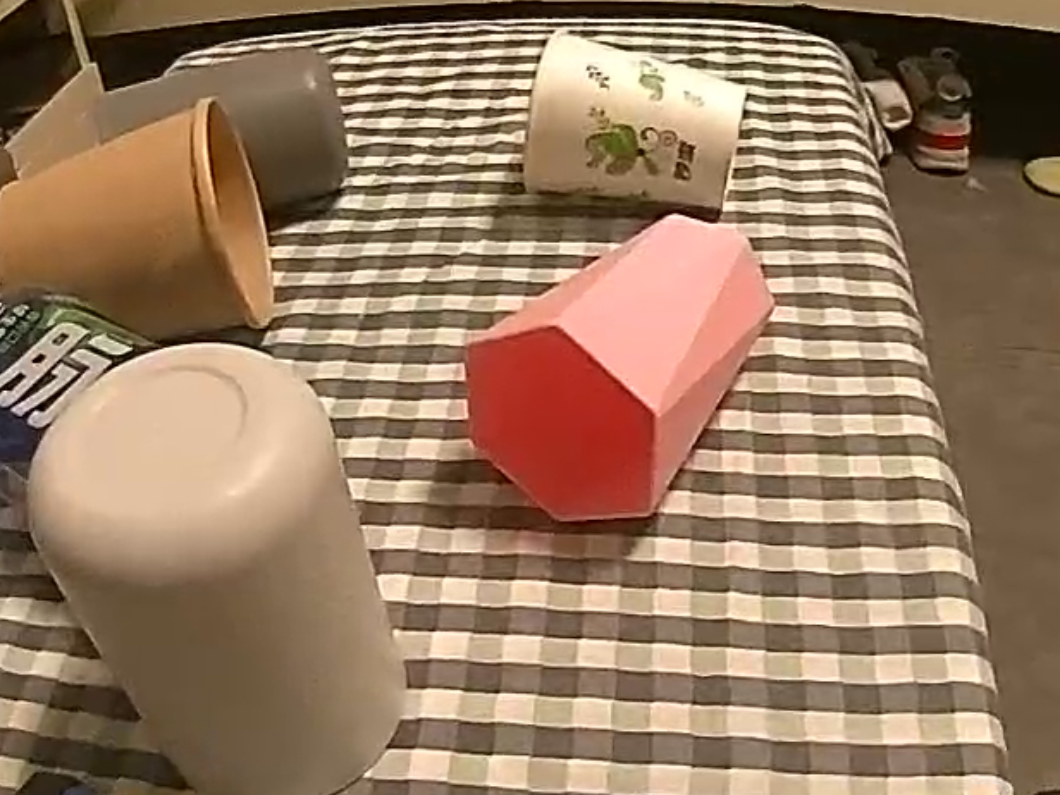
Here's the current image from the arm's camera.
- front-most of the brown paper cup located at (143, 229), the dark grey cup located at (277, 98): brown paper cup
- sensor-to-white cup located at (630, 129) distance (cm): 39
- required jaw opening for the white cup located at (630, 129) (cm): 8
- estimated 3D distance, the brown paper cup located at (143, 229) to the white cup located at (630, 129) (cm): 19
